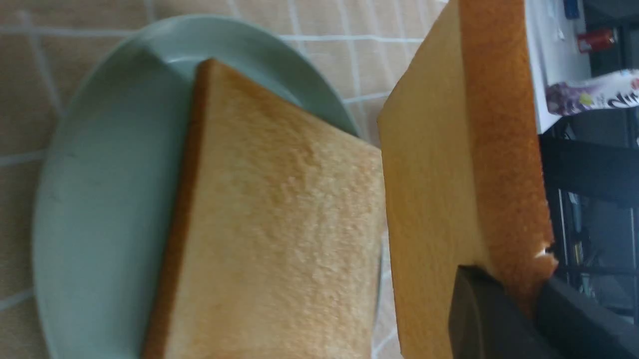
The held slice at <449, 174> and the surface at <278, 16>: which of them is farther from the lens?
the surface at <278, 16>

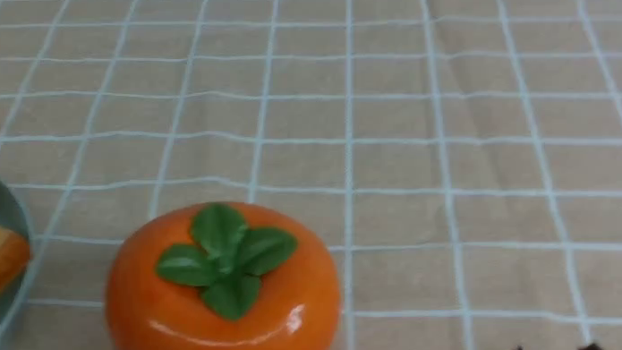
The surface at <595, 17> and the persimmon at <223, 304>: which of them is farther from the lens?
the surface at <595, 17>

